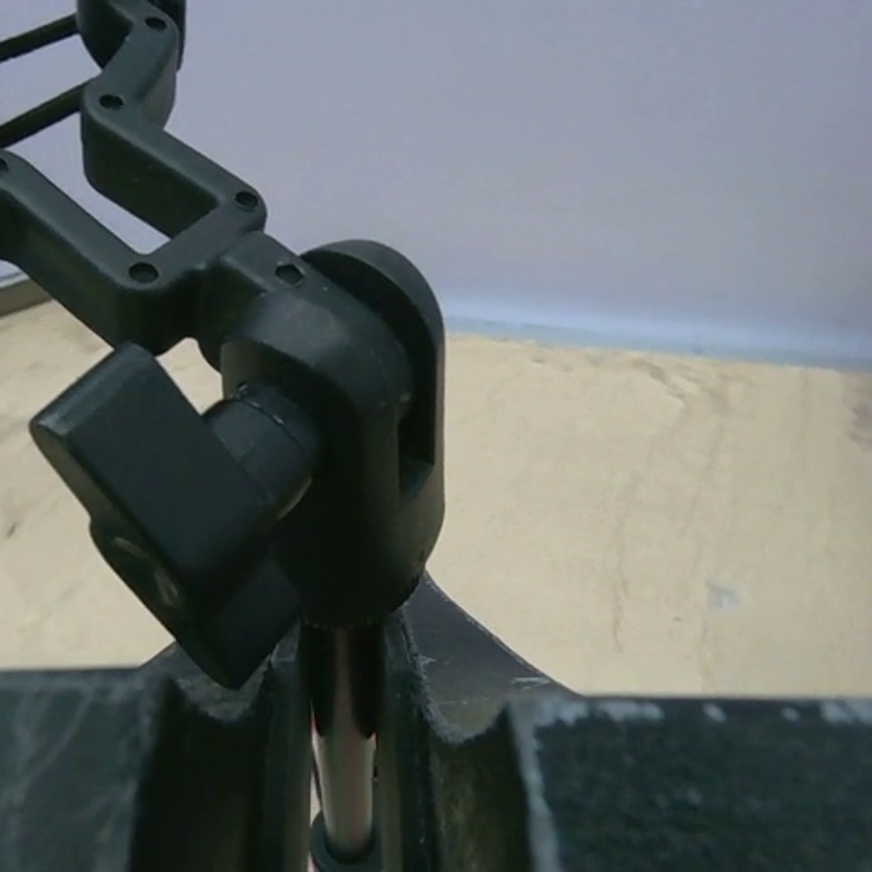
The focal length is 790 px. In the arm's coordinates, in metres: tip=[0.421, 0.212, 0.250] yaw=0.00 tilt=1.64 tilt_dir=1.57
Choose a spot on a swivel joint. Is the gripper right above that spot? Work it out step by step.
Swivel joint: at (336, 436)
Spot straight below the gripper: (339, 586)
Offset right in the picture ≈ 0.005 m
Offset up in the picture ≈ -0.019 m (measured parallel to the ground, though from here the point appears above the landing spot)
Picture right, in the arm's axes = (cos(yaw), sin(yaw)) = (cos(0.00), sin(0.00)) = (1.000, 0.000)
Picture up, in the arm's axes = (-sin(yaw), cos(yaw)) = (0.000, 1.000)
Move = offset right × picture right + offset up × picture up = 0.005 × (1.000, 0.000) + (-0.019) × (0.000, 1.000) = (0.005, -0.019) m
Target = tip + move = (0.421, 0.212) + (0.005, -0.019) = (0.426, 0.193) m
Distance to move = √(0.005² + (-0.019)²) = 0.01965 m
Lined up (within 0.02 m)? 0.01965 < 0.02, so yes
